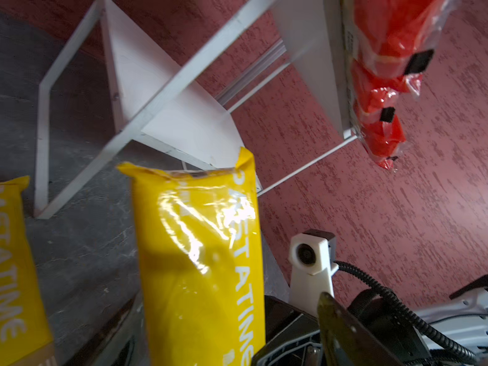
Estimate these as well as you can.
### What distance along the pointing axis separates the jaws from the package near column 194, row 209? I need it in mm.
29 mm

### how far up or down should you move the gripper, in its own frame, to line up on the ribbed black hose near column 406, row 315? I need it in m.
Down by 0.124 m

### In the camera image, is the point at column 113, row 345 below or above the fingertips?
Below

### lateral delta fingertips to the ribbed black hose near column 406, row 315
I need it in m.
Right by 0.182 m

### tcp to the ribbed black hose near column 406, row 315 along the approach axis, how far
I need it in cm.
7.4 cm

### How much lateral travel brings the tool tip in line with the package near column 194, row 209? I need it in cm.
Left by 1.9 cm

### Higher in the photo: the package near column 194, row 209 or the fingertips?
The package near column 194, row 209

